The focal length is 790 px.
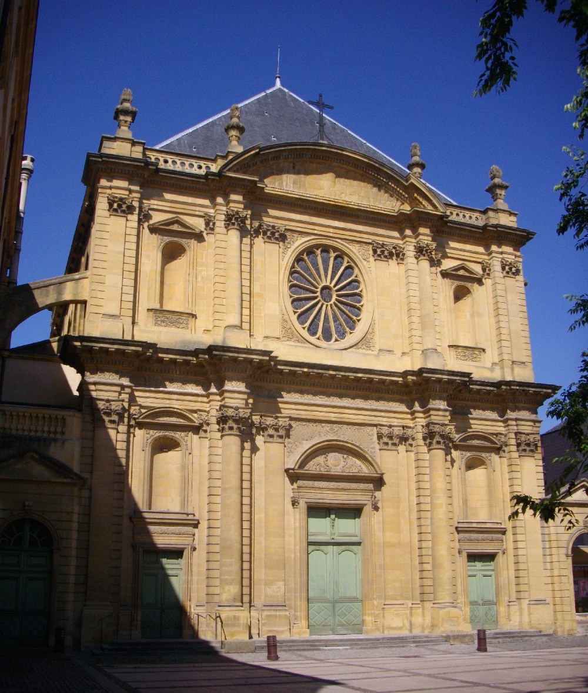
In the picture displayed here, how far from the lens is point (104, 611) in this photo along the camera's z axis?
60.4 ft

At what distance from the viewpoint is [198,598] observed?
19781mm

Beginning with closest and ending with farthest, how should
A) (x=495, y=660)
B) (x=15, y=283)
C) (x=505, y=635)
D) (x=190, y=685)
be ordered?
(x=190, y=685), (x=495, y=660), (x=505, y=635), (x=15, y=283)

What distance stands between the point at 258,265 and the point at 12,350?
7.19 metres

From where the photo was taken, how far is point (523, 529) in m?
23.3

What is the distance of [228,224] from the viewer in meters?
22.6

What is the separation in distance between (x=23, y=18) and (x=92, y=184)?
23.5 ft

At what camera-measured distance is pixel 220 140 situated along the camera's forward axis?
84.2 feet

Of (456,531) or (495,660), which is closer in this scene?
(495,660)

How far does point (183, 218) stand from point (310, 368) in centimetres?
564

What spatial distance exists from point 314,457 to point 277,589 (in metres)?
3.73

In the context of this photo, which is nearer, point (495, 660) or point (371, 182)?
point (495, 660)

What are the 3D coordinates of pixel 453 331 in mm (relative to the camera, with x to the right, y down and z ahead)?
(5047, -465, 25016)

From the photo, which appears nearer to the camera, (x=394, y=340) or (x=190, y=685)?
(x=190, y=685)

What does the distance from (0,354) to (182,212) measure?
6.38m

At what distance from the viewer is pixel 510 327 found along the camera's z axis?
25281mm

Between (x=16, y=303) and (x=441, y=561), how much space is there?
13315 mm

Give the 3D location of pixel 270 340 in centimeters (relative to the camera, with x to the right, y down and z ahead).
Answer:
(-66, -18, 2250)

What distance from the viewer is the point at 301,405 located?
22.2 m

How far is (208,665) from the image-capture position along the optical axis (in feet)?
53.9

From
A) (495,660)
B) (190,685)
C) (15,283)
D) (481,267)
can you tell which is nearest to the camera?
(190,685)

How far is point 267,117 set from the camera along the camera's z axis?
27.0 metres

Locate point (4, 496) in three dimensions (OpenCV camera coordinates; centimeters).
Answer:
(-674, 350, 1845)
